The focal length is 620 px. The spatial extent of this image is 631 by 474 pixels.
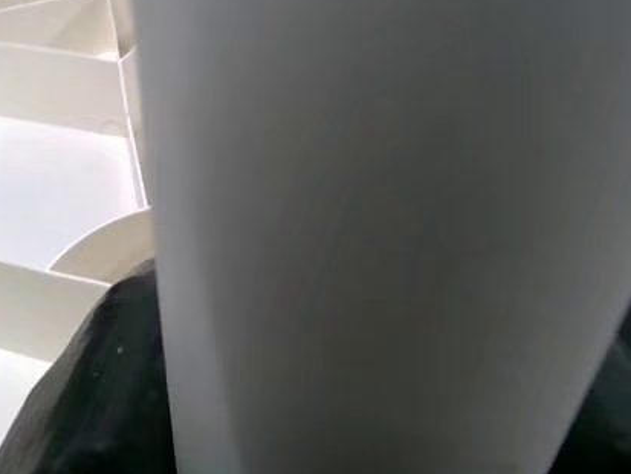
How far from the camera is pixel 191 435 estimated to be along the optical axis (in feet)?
0.194

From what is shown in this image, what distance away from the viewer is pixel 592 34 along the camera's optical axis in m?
0.045

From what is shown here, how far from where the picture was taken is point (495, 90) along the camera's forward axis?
46 millimetres

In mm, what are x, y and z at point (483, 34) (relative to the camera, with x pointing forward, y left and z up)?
(44, -12, 14)

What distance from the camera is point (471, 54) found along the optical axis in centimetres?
4.5

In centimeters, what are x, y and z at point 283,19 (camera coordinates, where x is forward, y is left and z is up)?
(4.6, 0.2, 1.6)

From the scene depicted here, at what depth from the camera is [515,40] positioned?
0.146 feet

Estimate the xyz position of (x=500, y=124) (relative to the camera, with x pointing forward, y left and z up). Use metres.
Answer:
(0.047, -0.014, 0.008)

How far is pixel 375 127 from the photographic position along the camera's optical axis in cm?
4.8

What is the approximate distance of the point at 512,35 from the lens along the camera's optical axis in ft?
0.145

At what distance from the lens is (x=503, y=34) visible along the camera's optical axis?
0.044m

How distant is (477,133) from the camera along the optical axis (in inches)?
1.87

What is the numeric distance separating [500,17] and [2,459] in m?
0.058
